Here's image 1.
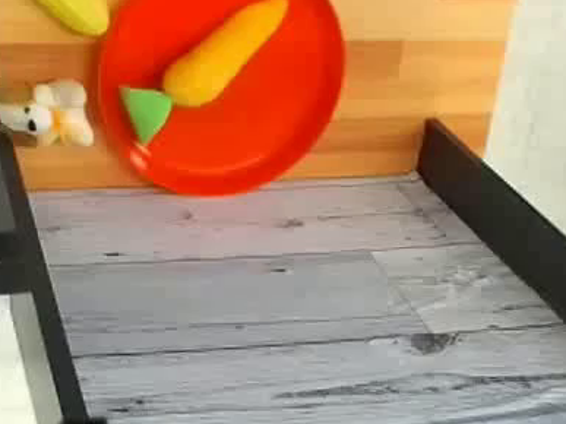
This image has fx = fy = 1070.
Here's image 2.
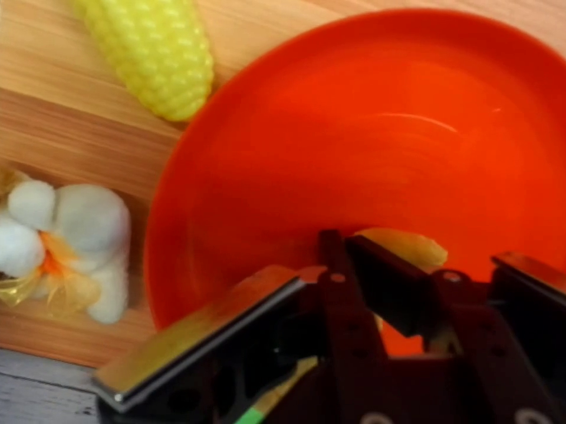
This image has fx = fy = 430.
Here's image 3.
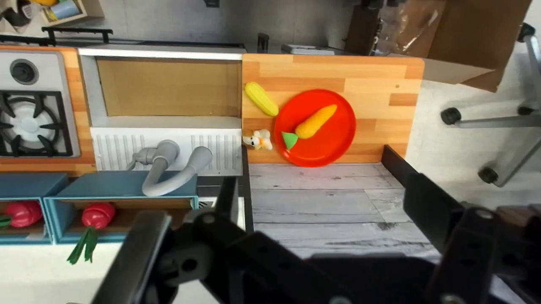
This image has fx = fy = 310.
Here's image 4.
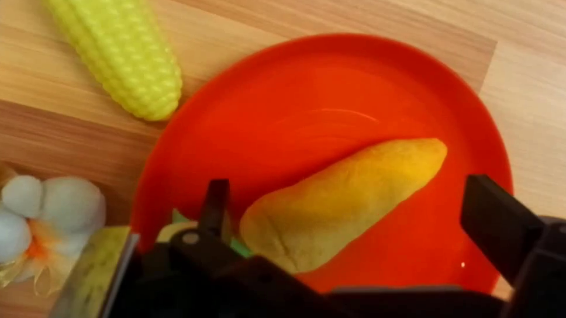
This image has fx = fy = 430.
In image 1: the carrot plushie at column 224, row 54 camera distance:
77.6 cm
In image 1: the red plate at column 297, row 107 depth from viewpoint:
81.8 cm
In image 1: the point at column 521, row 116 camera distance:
146.4 cm
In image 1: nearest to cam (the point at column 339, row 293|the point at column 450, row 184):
the point at column 339, row 293
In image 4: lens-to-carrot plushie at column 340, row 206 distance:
19.2 cm
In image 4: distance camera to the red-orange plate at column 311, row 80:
20.2 cm
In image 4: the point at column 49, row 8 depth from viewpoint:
15.8 cm
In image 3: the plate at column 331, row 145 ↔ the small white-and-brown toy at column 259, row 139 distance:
17.2 cm
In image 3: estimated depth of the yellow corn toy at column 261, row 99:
64.5 cm
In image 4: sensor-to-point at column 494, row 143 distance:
21.0 cm
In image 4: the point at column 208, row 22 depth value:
19.2 cm
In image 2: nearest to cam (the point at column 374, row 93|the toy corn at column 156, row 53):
the toy corn at column 156, row 53
